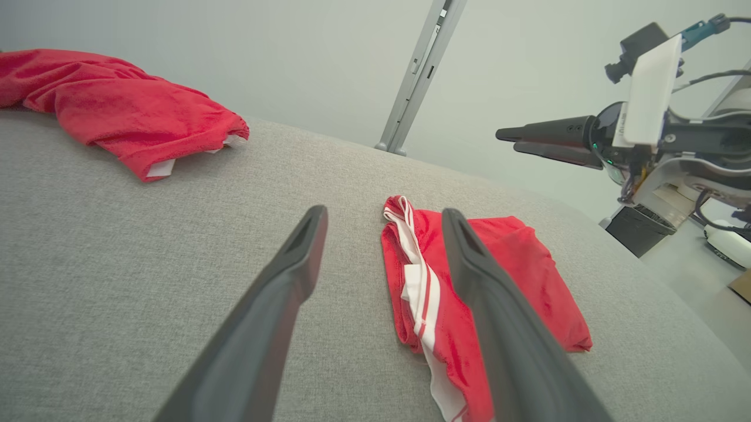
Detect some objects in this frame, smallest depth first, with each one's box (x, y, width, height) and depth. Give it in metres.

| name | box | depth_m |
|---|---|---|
| red cloth | [381, 196, 211, 226] | 0.225 |
| red cloth | [0, 49, 249, 133] | 0.260 |

